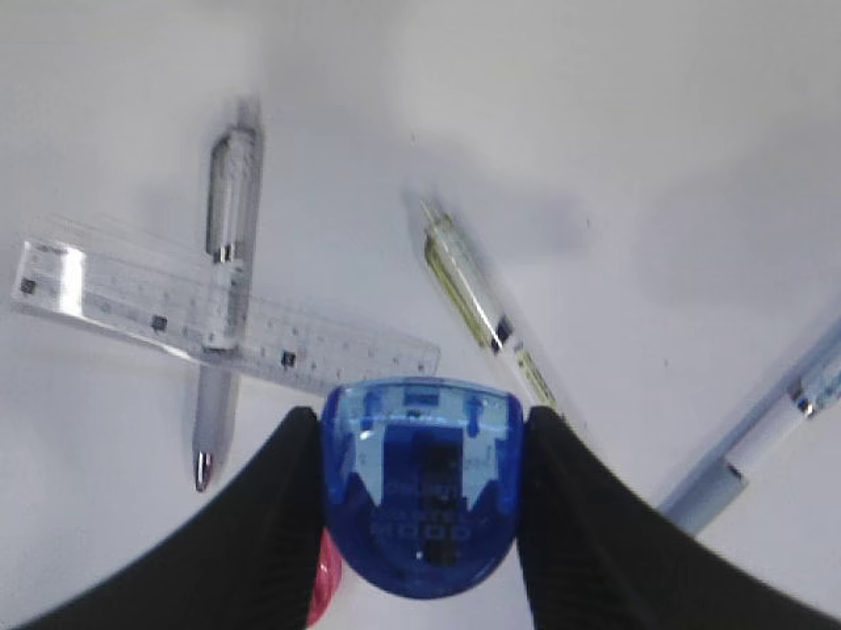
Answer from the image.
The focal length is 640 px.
required jaw opening for the blue pencil sharpener at (x=421, y=494) = 0.032 metres
range to the blue pencil sharpener at (x=421, y=494) = 0.108 metres
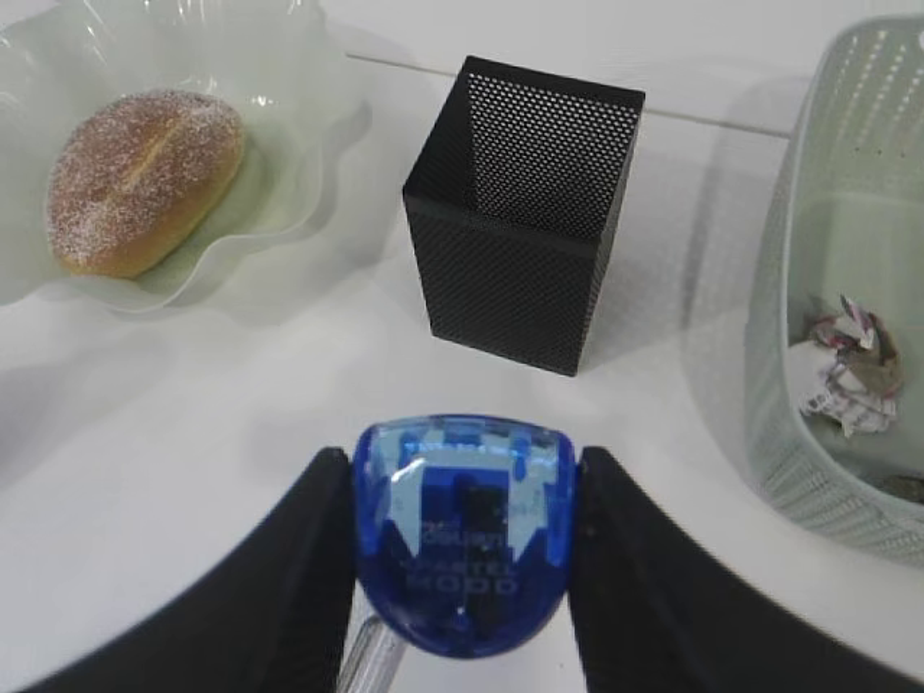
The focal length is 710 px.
range to the bread at (x=142, y=179) = 0.325 metres
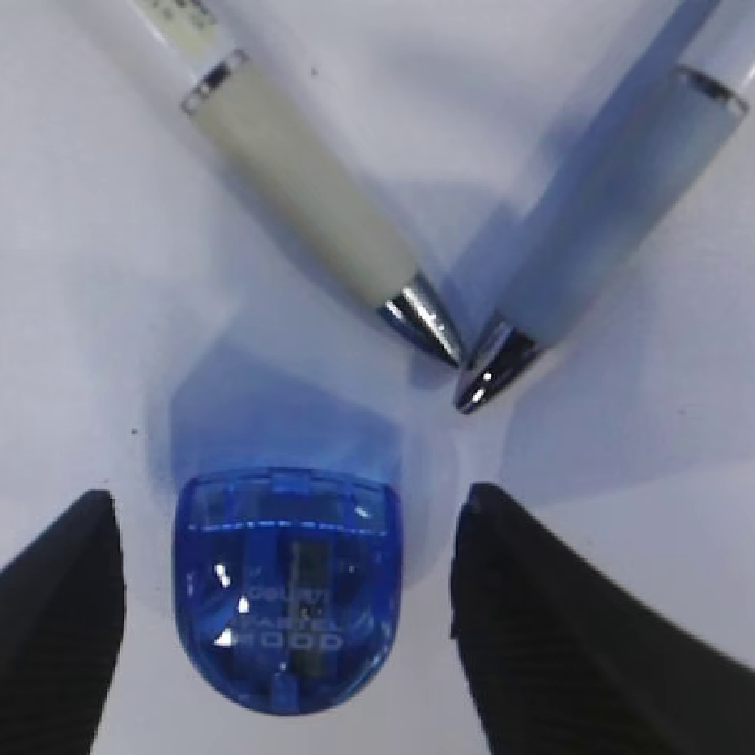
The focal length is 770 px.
range to the blue sharpener at (x=283, y=590) = 0.121 metres
